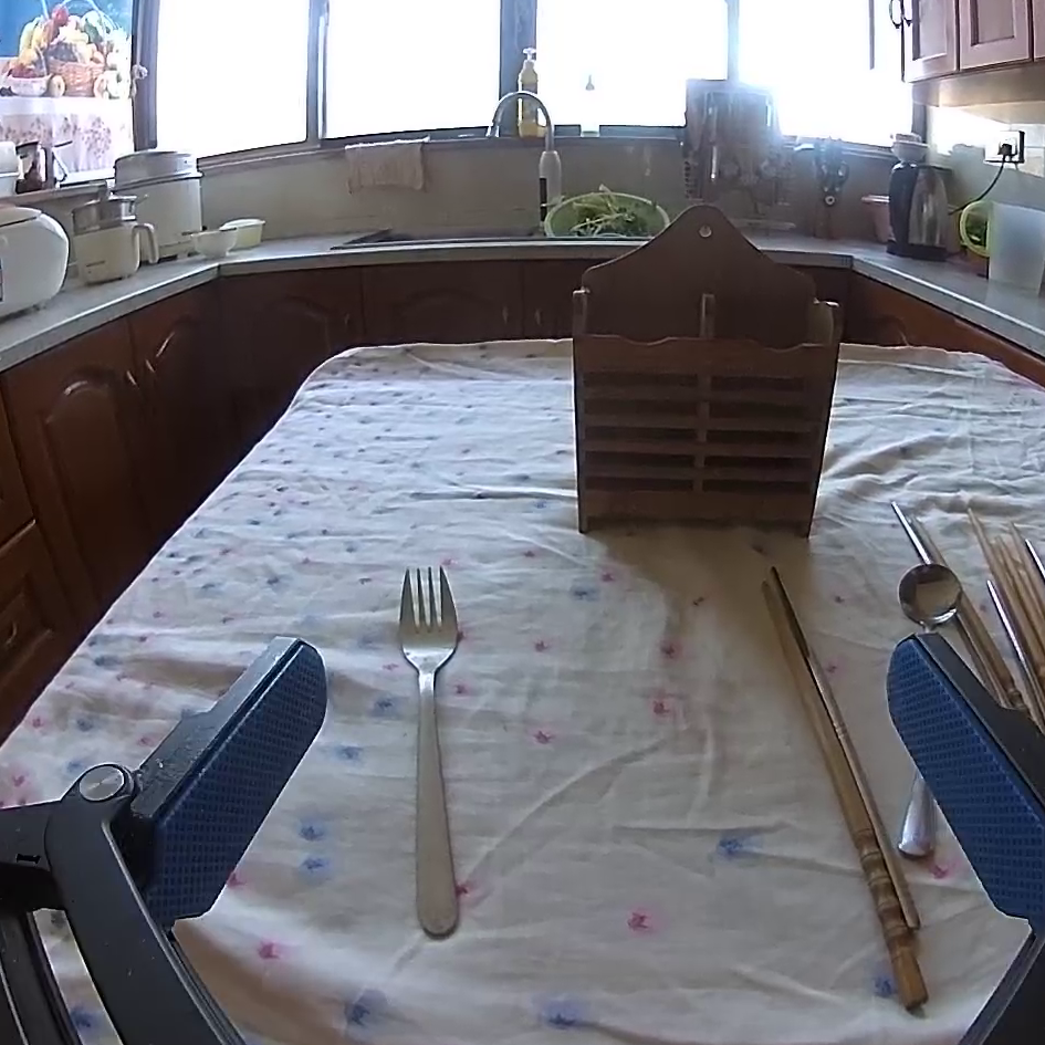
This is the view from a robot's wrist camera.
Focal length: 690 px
**If this photo were flipped vertically, which side of the fork at x=428, y=613 would the wooden chopstick at x=815, y=697 appear on, left or right?
[A] right
[B] left**
A

**Filling the blank in 'the wooden chopstick at x=815, y=697 is to the ___ of the fork at x=428, y=613', which word makes it false, right or left?
[A] left
[B] right**
A

**Would cropping away the right half of this picture keep the wooden holder at x=704, y=348 in view?
[A] no
[B] yes**
A

